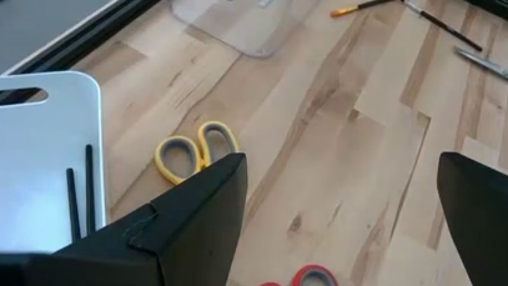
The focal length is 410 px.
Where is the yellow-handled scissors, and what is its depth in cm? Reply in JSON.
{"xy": [215, 144], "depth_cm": 39.2}
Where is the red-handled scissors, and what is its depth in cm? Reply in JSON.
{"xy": [315, 272], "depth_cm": 33.5}
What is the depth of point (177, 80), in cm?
43.1
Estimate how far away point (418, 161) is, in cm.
43.5
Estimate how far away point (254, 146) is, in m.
0.40
